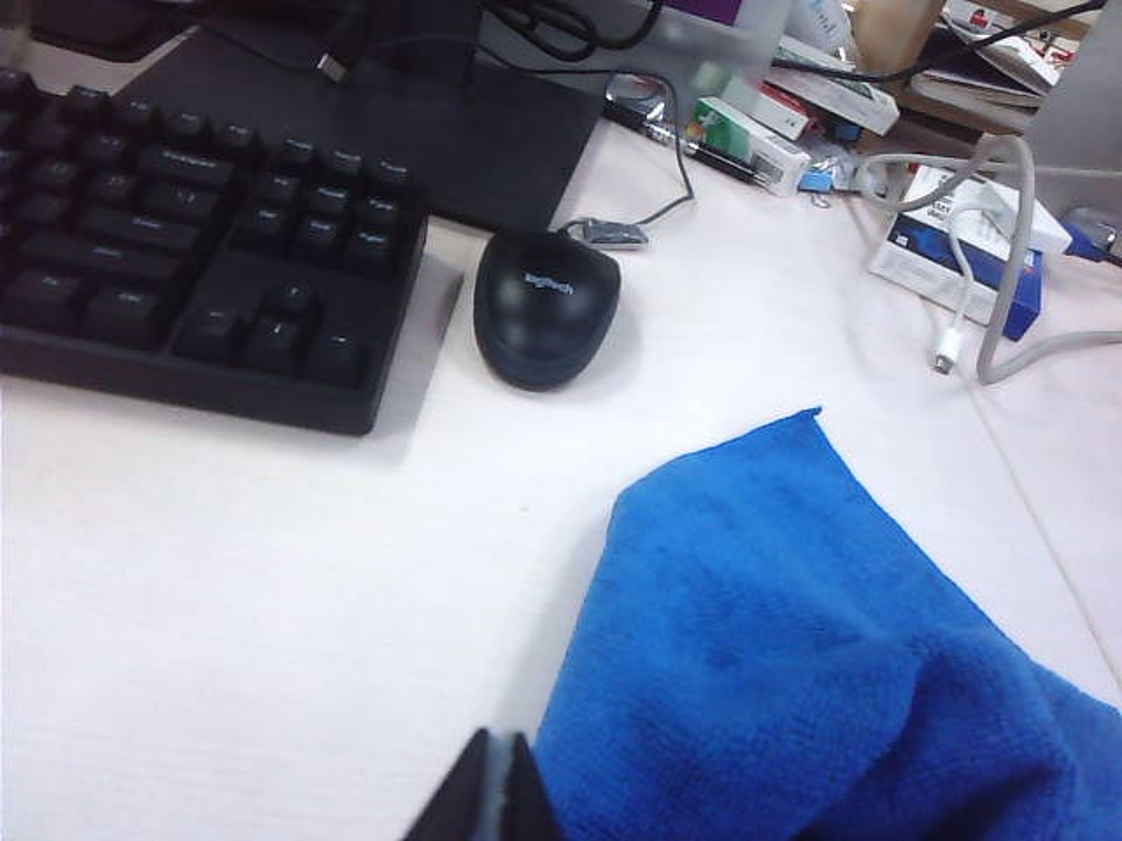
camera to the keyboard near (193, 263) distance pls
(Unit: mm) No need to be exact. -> around 281 millimetres
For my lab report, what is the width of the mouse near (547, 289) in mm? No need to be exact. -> around 59 millimetres
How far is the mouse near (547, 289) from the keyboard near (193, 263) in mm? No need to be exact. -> around 129 millimetres
